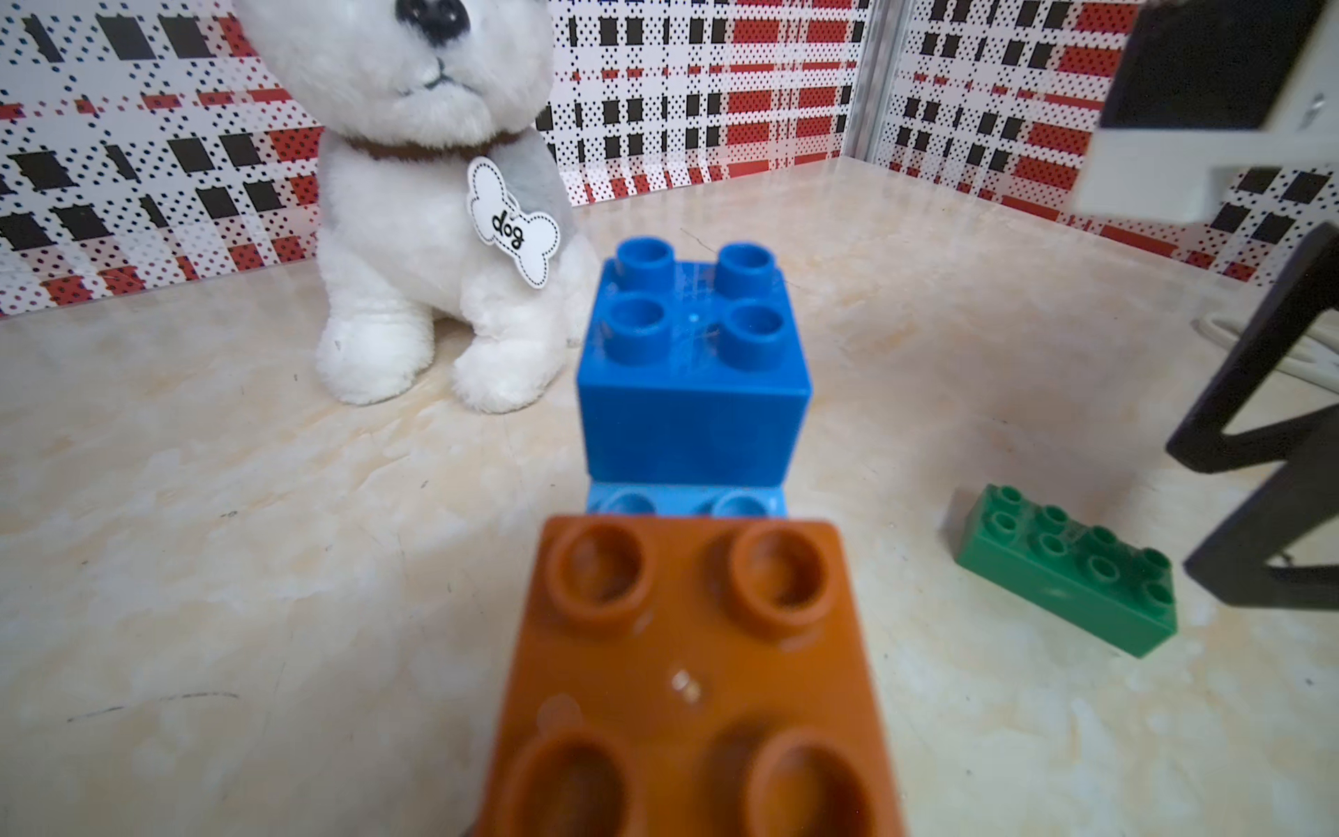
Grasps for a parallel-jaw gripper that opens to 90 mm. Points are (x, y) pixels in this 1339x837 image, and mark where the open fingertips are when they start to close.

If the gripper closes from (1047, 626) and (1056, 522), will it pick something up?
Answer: Yes

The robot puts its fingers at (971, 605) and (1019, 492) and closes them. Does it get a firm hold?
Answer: Yes

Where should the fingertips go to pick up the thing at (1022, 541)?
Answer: [[939, 516], [1183, 631]]

